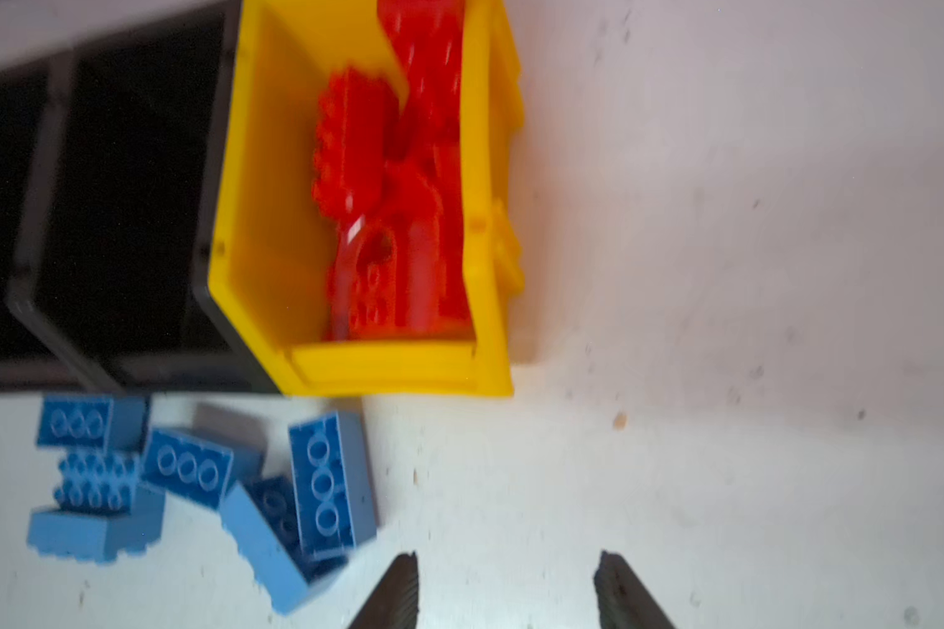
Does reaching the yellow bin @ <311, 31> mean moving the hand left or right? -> left
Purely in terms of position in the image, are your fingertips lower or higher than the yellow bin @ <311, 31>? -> lower
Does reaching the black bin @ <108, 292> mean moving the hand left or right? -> left
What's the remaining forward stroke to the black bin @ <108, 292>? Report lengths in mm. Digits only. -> 162
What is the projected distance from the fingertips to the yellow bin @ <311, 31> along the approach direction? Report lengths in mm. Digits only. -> 190
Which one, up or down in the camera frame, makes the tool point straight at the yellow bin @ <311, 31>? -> up
